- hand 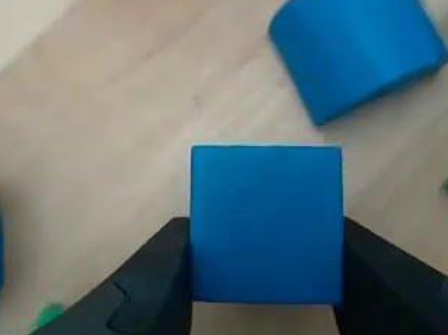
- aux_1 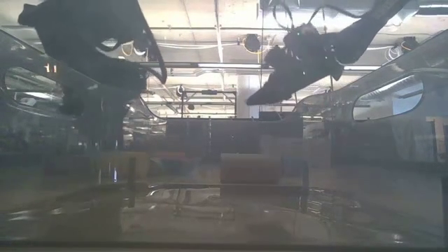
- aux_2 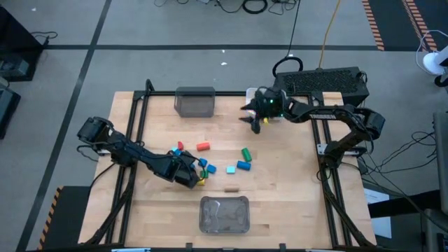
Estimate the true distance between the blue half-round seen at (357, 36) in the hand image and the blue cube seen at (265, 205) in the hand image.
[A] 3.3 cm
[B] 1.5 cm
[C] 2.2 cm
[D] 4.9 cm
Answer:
D
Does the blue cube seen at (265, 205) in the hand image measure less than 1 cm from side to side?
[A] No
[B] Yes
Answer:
A
